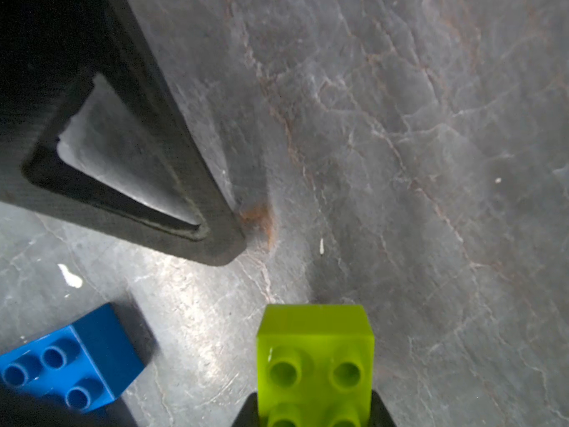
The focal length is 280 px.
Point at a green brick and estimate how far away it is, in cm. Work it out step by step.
Position in the image: (316, 341)
Edge pixels: (258, 400), (370, 400)
Size in pixels = 370 - 258 = 112 px
Real size ≈ 3.1 cm
Distance from the camera = focal length * real size / size in pixels = 280 * 3.1 / 112 = 7.8 cm
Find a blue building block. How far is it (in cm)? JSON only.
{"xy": [77, 367], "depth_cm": 10.3}
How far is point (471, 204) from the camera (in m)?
0.110
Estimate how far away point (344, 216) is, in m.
0.111
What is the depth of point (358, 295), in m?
0.117
